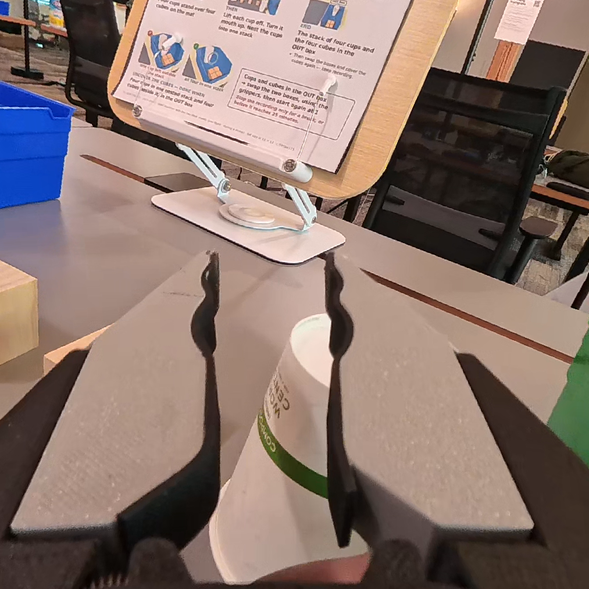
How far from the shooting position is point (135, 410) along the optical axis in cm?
7.8

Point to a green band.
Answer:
[296,470]

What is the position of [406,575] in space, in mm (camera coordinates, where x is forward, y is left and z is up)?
(57, -13, -34)

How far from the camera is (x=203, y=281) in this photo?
0.382 feet

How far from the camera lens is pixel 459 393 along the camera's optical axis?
0.280 ft

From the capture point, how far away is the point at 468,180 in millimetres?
1492

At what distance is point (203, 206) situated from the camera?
618mm

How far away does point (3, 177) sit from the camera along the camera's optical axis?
455 mm

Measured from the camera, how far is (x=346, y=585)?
0.05 metres

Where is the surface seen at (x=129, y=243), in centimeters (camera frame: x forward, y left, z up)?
(47.2, 17.0, 5.2)

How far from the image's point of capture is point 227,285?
0.44 meters
